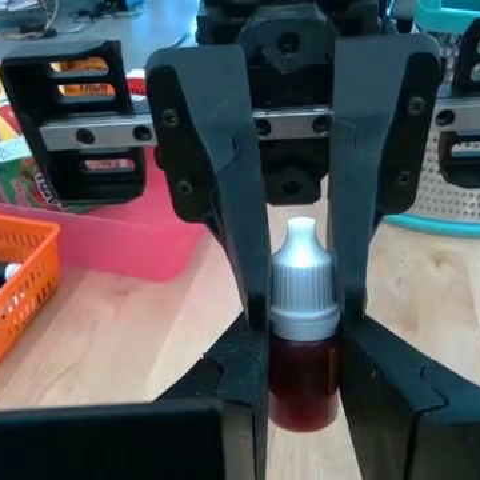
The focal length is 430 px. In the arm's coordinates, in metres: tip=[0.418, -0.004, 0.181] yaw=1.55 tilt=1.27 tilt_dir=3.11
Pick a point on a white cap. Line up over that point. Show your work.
White cap: at (306, 311)
Going straight down, the gripper lands at: (303, 319)
Offset right in the image ≈ -0.002 m
Offset up in the image ≈ -0.012 m
Image right, in the arm's axes = (cos(yaw), sin(yaw)) = (cos(1.55), sin(1.55)) = (0.021, 1.000)
Image up, in the arm's axes = (-sin(yaw), cos(yaw)) = (-1.000, 0.021)
Move = offset right · image right + offset up · image up = -0.002 · (0.021, 1.000) + (-0.012) · (-1.000, 0.021) = (0.012, -0.002) m
New position = tip + move = (0.418, -0.004) + (0.012, -0.002) = (0.430, -0.006) m
Length of the move = √(0.012² + (-0.002)²) = 0.012 m
Already lined up (within 0.02 m)? 0.012 < 0.02, so yes
